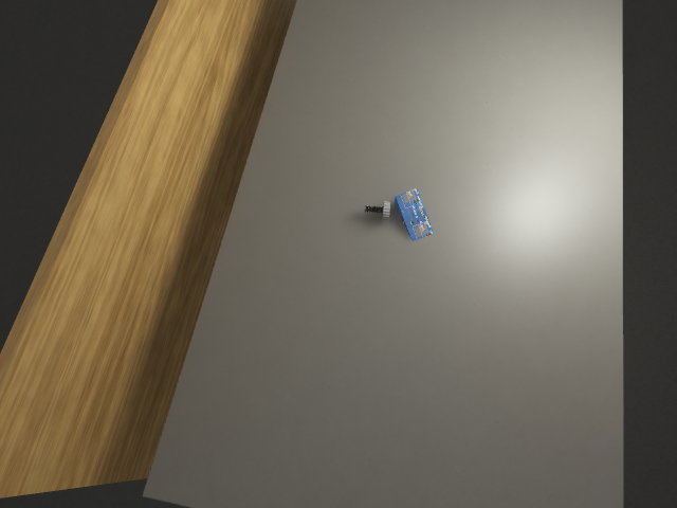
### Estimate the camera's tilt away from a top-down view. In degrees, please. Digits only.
21

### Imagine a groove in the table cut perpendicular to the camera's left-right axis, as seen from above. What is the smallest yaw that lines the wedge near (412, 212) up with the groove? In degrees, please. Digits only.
21

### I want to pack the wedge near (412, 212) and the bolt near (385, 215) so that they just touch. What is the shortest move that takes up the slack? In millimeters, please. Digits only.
12

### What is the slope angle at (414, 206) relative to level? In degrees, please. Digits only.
21

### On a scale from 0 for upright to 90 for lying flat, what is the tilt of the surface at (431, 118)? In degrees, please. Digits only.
90

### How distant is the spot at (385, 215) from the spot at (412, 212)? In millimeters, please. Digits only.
58

